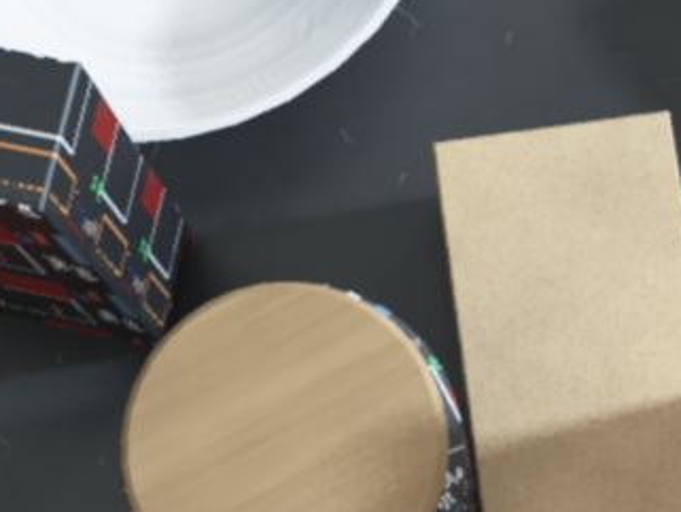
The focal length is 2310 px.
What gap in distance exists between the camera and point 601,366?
2.138 ft

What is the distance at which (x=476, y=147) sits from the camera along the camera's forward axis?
669mm

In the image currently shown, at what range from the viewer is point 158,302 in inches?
27.68

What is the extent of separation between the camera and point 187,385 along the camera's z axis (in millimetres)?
586

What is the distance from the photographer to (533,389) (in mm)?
652

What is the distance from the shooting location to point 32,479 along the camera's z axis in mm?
723

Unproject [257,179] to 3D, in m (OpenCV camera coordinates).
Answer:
(-0.026, -0.024, 0.738)

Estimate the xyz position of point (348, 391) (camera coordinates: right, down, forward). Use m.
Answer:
(0.002, 0.034, 0.582)

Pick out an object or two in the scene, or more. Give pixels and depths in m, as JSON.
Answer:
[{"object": "jar", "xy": [300, 466], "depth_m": 0.579}]

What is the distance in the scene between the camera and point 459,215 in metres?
0.665

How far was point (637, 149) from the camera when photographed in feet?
2.179
